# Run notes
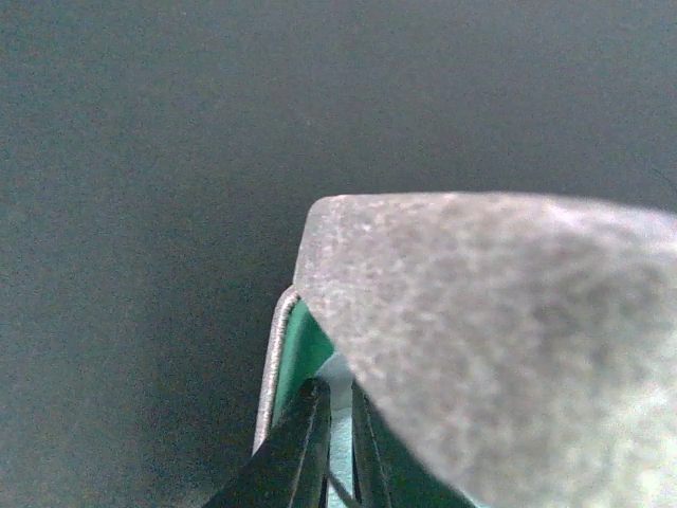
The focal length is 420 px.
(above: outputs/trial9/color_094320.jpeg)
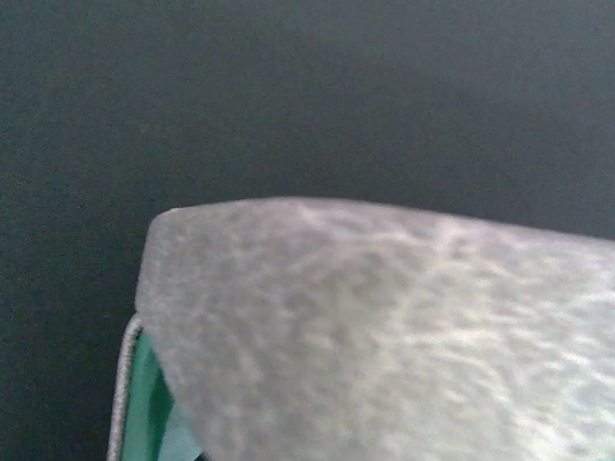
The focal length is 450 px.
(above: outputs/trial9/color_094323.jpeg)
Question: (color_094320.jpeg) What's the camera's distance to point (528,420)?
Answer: 2.9 inches

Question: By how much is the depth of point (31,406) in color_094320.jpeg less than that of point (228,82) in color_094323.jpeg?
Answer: 1.1 inches

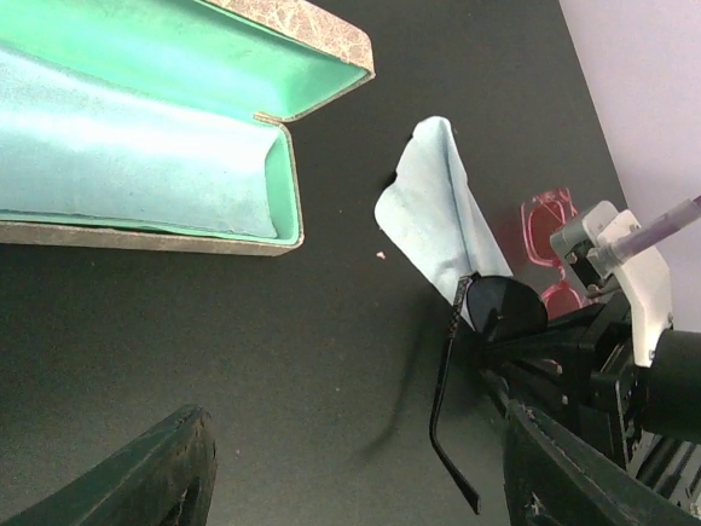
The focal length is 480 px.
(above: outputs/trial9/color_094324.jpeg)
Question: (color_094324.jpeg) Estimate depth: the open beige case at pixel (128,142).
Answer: 7.8 inches

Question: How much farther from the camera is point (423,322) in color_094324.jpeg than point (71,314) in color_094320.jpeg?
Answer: 8.2 inches

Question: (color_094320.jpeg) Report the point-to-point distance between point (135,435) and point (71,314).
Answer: 1.2 inches

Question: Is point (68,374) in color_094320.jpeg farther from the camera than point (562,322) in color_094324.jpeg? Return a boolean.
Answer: false

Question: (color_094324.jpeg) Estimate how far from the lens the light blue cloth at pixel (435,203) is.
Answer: 13.2 inches

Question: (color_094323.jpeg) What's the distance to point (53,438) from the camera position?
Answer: 3.5 inches

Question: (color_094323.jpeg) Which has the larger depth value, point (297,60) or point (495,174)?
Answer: point (495,174)

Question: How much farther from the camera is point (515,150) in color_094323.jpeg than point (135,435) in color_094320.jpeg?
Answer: 2.6 inches

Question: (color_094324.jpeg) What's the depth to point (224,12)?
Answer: 5.9 inches

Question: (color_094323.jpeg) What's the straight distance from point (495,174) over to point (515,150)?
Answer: 0.6 inches

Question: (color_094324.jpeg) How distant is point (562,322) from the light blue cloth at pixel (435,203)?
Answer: 4.5 inches

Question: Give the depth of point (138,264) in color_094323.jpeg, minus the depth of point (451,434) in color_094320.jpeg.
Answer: 0.9 inches

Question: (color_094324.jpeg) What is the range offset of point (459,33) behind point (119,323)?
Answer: 9.9 inches

